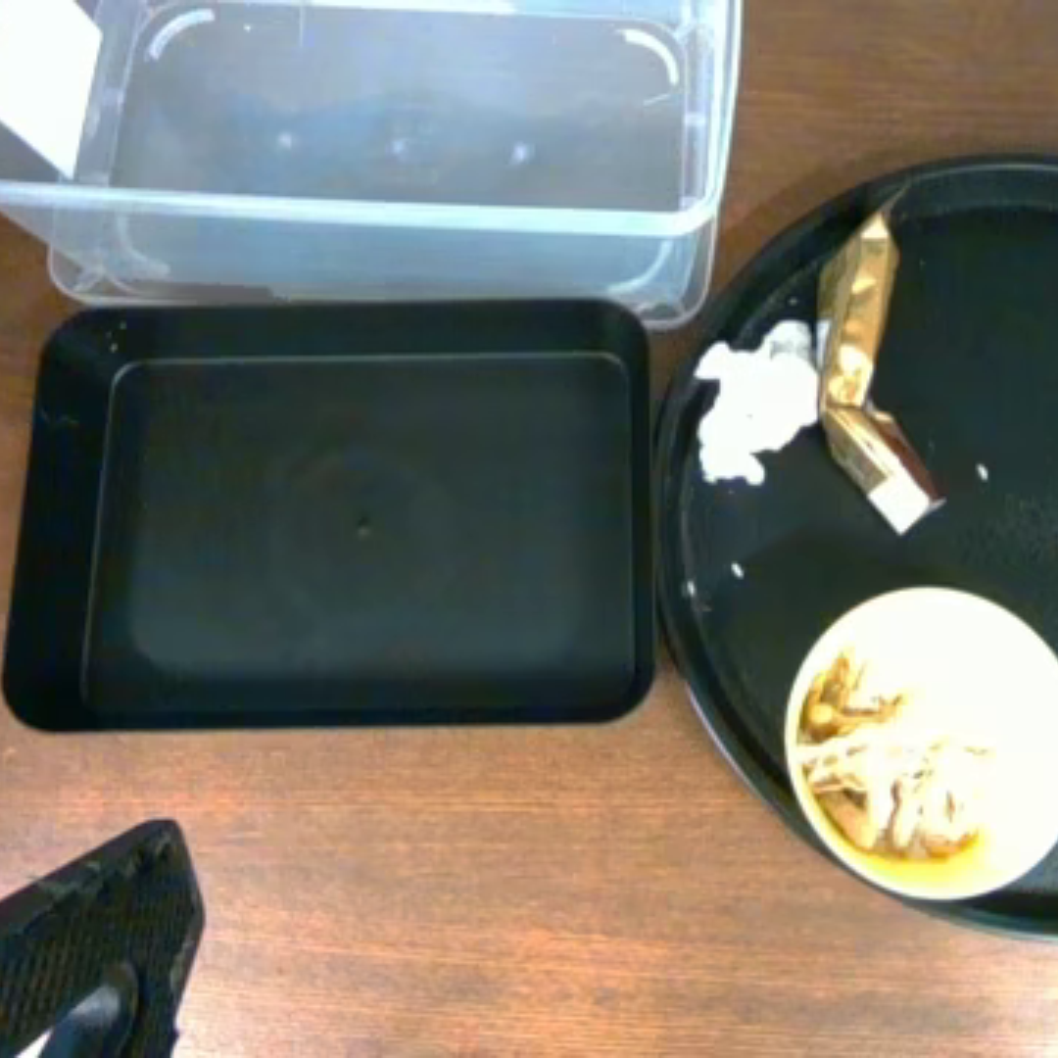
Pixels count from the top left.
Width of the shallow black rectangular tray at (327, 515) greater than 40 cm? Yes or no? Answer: No.
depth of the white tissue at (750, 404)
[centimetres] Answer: About 43.6 cm.
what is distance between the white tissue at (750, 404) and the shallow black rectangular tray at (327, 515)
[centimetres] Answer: I get 20.3 cm.
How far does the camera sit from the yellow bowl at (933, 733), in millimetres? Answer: I'd say 414 mm.
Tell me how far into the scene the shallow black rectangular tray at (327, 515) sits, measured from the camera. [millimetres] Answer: 444 mm, roughly.
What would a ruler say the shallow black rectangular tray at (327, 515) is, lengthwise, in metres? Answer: Looks like 0.272 m.
